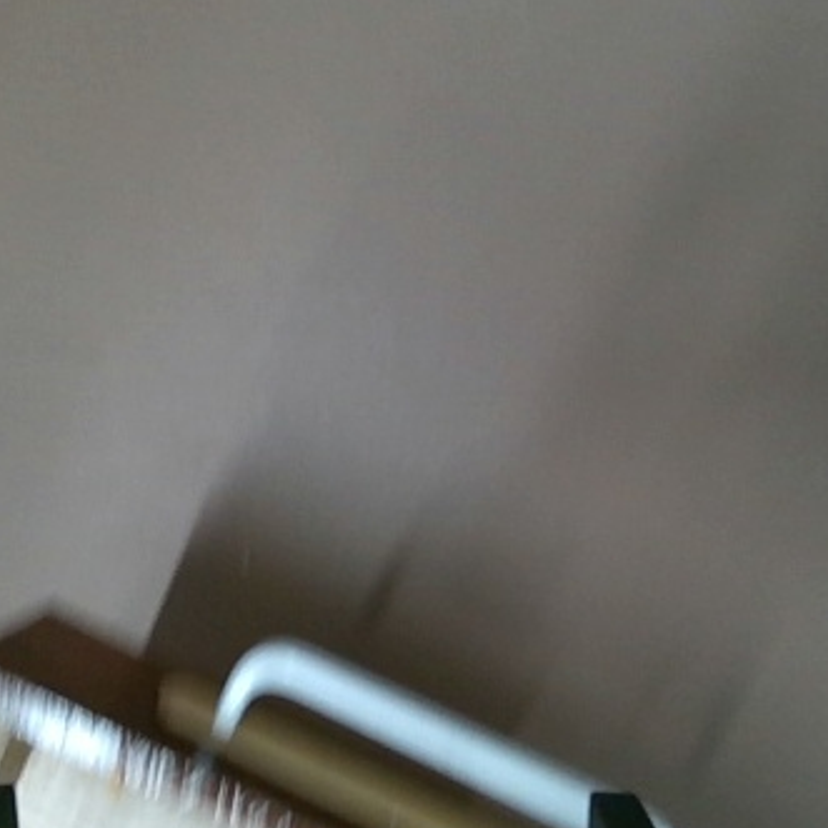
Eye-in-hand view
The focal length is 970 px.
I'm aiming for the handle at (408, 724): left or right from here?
Right.
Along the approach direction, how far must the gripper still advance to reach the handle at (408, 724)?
14.7 centimeters.
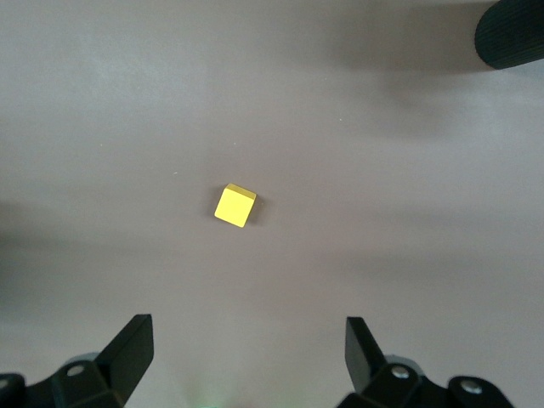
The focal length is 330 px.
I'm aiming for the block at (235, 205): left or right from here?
Left.
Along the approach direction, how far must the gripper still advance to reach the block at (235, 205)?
35.5 centimeters.
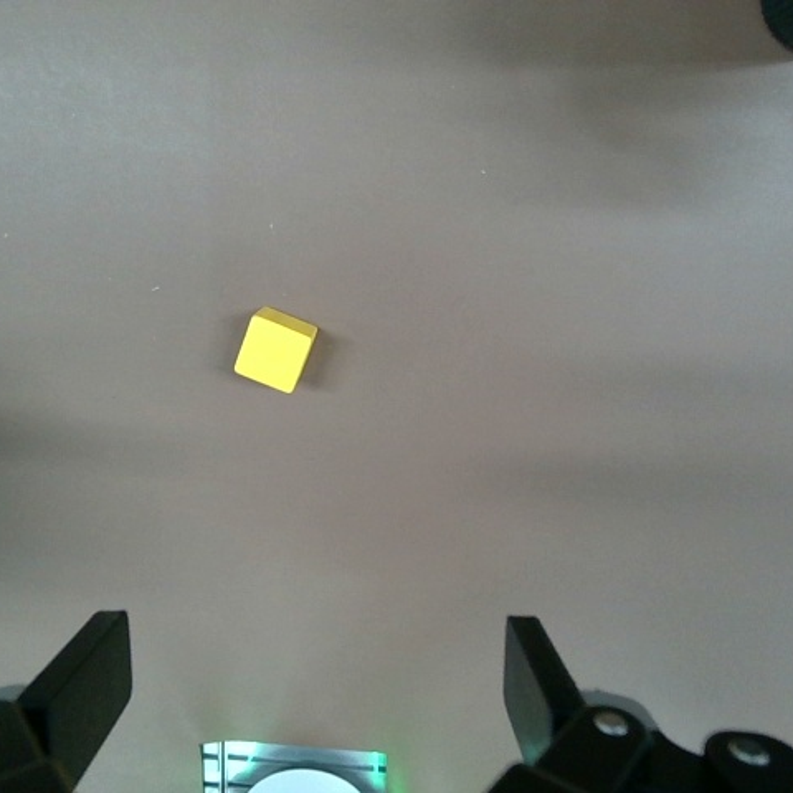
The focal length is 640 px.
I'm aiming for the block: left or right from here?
Left.
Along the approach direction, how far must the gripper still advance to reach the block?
34.8 centimeters.
